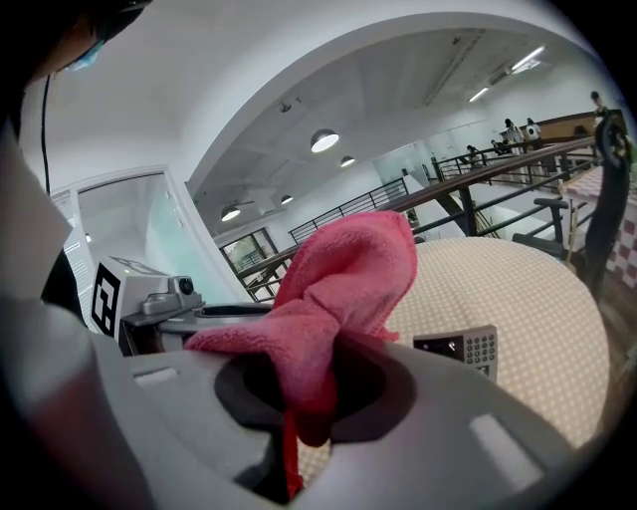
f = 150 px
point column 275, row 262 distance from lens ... 1.370 meters
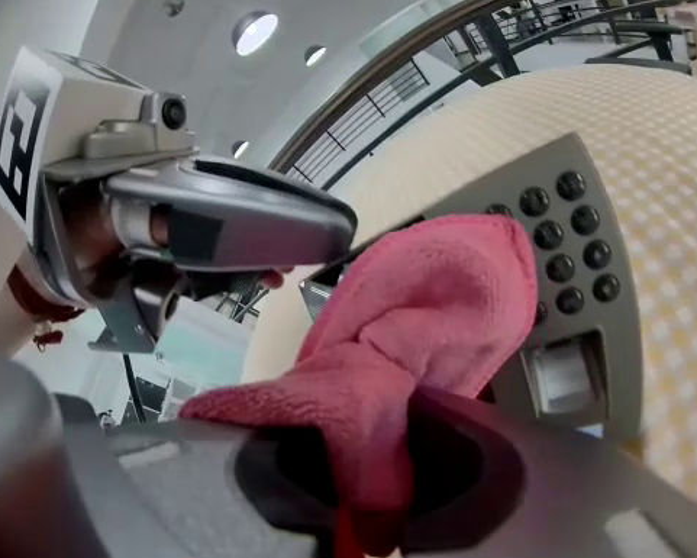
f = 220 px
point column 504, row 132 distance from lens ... 0.239 meters
